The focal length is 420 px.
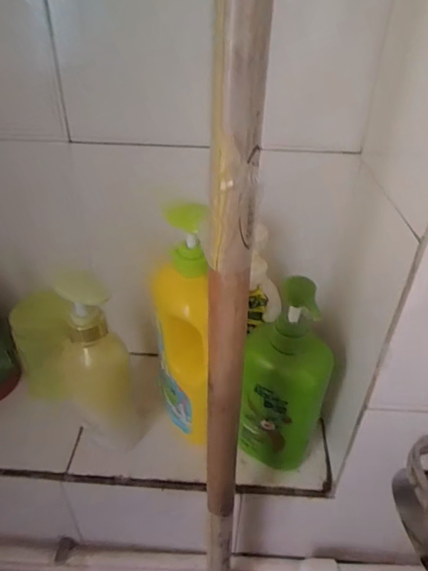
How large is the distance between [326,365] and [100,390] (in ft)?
0.797

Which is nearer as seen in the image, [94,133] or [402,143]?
[402,143]

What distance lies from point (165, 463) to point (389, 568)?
0.975ft

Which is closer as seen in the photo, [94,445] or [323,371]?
[323,371]

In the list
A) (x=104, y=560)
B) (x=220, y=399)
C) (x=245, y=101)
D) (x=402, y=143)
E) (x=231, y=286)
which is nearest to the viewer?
(x=245, y=101)

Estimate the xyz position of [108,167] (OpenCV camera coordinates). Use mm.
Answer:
(-115, -129, 457)

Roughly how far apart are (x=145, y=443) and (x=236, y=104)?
41.6 cm

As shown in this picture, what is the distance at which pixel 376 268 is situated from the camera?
41.5cm

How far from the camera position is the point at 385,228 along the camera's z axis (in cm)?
40.2

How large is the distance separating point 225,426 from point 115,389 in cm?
19.8

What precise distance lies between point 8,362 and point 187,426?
264 mm

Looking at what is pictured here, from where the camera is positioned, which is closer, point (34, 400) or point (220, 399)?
point (220, 399)

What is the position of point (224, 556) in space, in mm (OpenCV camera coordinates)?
(10, 264, 407)

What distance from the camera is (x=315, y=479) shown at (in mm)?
468

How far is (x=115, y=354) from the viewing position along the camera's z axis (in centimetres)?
43.3

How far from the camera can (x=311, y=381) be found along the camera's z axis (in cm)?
39.4

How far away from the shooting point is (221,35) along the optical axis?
172 millimetres

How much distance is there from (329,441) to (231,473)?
0.203 metres

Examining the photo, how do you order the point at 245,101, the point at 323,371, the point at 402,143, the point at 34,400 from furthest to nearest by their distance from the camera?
the point at 34,400
the point at 323,371
the point at 402,143
the point at 245,101

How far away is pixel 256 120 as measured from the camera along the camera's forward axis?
19.2 centimetres

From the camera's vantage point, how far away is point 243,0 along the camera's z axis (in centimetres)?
16.6

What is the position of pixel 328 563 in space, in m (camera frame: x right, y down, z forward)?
(0.128, 0.311, 0.469)

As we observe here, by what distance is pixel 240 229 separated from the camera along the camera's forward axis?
21.8 cm
